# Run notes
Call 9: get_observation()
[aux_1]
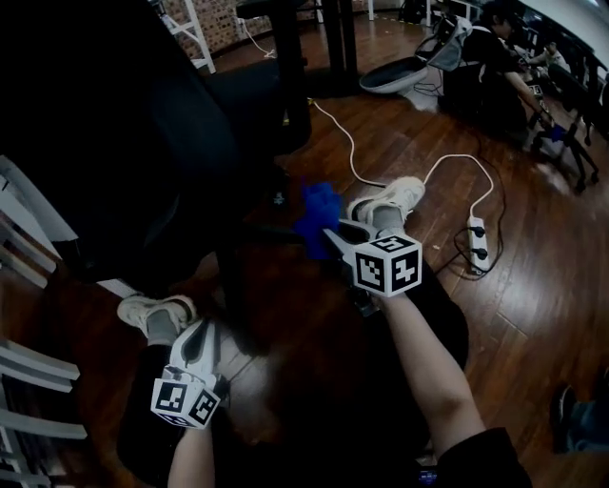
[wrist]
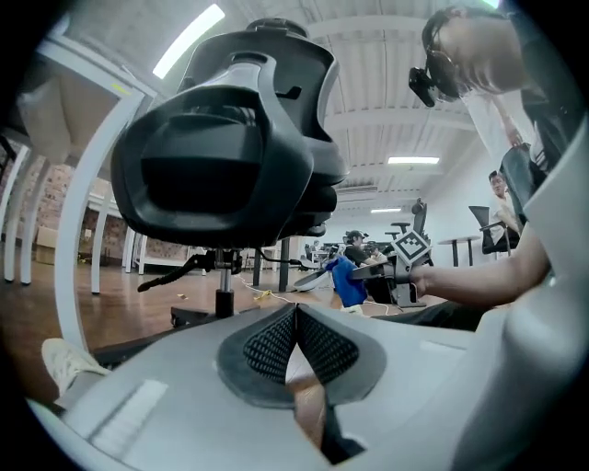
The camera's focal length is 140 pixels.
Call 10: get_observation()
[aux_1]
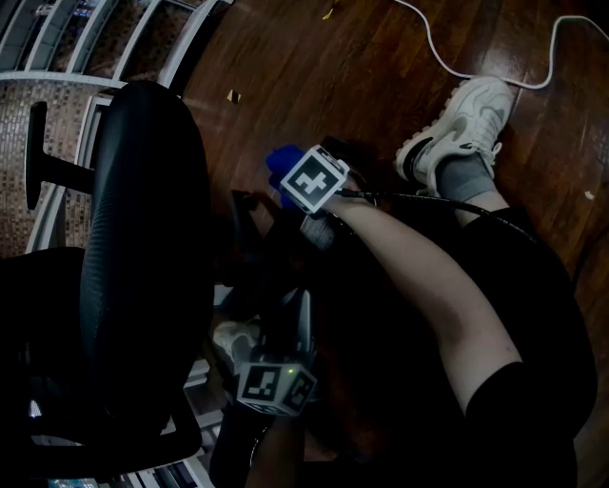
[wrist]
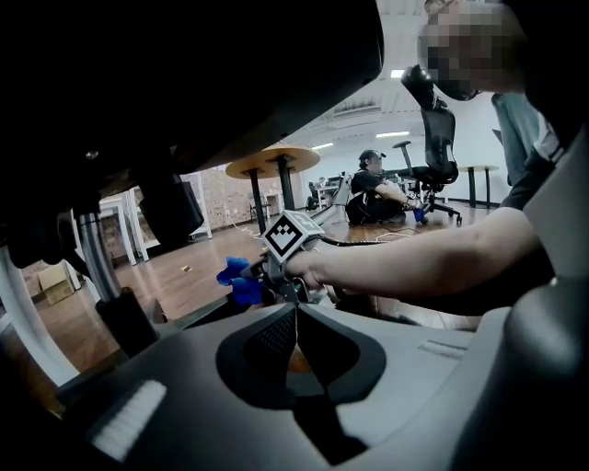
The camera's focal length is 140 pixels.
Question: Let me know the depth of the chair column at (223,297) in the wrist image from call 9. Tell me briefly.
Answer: Roughly 0.322 m from the viewpoint.

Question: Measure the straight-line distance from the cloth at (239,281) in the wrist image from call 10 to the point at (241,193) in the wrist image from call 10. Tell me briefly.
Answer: About 3.489 m apart.

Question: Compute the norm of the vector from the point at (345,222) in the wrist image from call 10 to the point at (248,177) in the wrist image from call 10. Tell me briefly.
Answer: They're about 1.305 m apart.

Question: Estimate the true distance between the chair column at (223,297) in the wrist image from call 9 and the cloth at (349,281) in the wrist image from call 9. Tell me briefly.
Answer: About 0.323 m apart.

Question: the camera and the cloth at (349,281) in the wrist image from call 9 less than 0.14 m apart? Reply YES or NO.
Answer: NO.

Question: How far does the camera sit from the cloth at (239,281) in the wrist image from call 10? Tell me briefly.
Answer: That's 0.286 m.

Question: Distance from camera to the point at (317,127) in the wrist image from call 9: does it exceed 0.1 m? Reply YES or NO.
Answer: YES.

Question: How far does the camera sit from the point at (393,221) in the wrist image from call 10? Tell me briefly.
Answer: The camera is 1.202 m from the point at (393,221) in the wrist image from call 10.

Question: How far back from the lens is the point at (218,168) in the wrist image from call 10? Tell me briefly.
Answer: The point at (218,168) in the wrist image from call 10 sits about 2.740 m away.

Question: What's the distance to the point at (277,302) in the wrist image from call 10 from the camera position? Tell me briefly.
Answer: I'd estimate 0.411 m.

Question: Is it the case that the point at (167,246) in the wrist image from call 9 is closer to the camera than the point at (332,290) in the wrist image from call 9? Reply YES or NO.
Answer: NO.

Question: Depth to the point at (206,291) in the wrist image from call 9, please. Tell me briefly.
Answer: It's 1.102 m away.

